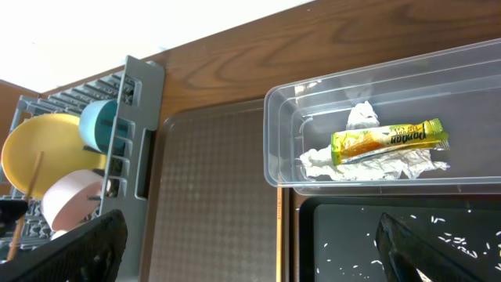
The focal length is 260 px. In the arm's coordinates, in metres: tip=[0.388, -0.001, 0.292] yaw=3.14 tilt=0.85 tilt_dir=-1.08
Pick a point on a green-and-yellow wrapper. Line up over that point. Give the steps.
Green-and-yellow wrapper: at (390, 139)
Going straight down, the gripper lands at: (352, 221)
Gap right in the image: about 0.058 m
Gap up in the image: about 0.099 m
Image right, in the arm's axes = (cos(yaw), sin(yaw)) = (cos(3.14), sin(3.14)) = (-1.000, 0.002)
Image up, in the arm's axes = (-sin(yaw), cos(yaw)) = (-0.002, -1.000)
Move = gap right * image right + gap up * image up = 0.058 * (-1.000, 0.002) + 0.099 * (-0.002, -1.000) = (-0.058, -0.099) m
New position = tip + move = (0.388, -0.001) + (-0.058, -0.099) = (0.330, -0.100) m
Length of the move = sqrt((-0.058)^2 + (-0.099)^2) = 0.115 m
Already lined up (within 0.02 m)? 0.115 >= 0.02, so no
